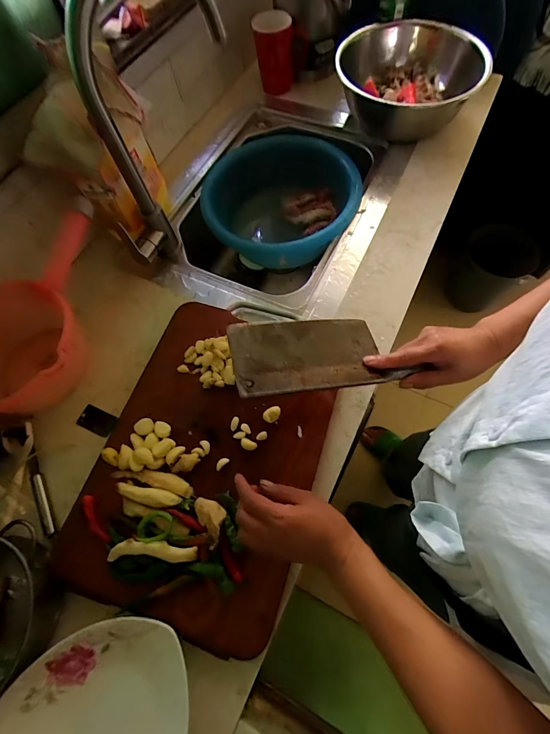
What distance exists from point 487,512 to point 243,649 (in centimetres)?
31.0

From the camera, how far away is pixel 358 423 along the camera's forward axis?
0.47 metres

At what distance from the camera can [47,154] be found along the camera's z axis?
43.5cm

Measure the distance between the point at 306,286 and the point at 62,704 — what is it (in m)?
0.60

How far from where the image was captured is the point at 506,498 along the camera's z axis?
19.4 centimetres

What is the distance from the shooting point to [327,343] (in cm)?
39.0

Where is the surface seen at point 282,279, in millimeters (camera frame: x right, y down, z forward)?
(19, -208, 772)

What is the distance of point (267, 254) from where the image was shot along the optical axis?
0.61m

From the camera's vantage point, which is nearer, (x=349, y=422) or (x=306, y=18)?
(x=349, y=422)

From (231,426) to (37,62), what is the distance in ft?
1.77

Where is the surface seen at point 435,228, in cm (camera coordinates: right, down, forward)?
(28.7, -24.8, 57.4)

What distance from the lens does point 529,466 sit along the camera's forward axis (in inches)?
7.48

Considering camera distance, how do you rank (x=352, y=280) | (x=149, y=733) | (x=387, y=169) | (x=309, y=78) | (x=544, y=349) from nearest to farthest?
1. (x=544, y=349)
2. (x=149, y=733)
3. (x=352, y=280)
4. (x=387, y=169)
5. (x=309, y=78)

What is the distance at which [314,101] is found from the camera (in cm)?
74.0

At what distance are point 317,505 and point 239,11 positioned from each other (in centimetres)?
96.2

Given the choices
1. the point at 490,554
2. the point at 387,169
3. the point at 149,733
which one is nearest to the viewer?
the point at 490,554

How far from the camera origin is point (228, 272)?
74.9 centimetres

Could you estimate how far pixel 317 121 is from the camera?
0.72 meters

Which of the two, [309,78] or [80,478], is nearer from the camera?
[80,478]

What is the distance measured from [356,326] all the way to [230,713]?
449mm

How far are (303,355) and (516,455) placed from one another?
0.21 metres

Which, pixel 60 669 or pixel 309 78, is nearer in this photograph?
pixel 60 669

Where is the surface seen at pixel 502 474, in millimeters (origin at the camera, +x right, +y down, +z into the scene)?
(142, 67, 204)
